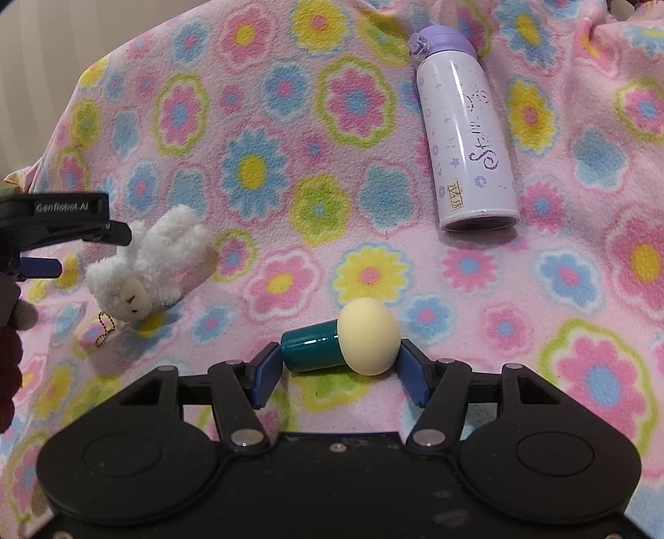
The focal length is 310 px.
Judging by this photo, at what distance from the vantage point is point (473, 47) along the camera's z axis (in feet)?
0.688

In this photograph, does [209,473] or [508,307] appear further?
[508,307]

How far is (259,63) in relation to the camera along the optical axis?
0.734ft

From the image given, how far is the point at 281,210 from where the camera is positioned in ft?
0.839

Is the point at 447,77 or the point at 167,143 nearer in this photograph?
the point at 447,77

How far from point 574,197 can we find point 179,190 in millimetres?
329

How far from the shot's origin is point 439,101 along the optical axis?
211mm

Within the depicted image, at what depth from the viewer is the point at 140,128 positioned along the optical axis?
0.245 meters

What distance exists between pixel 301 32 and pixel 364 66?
67 millimetres

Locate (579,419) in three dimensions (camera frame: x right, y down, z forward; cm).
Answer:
(5.6, 3.4, 5.1)

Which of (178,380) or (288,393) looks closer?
(178,380)

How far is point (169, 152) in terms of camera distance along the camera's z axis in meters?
0.248

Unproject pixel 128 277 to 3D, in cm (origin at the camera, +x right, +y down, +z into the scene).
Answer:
(-15.9, 0.3, 19.4)

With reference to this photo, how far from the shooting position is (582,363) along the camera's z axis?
0.115 meters

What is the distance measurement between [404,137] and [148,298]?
0.248 metres

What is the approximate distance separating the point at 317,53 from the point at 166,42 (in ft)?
0.541

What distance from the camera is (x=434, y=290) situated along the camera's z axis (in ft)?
0.626

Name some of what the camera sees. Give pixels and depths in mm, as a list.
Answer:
- fluffy white plush lamb [145, 265]: 205 mm
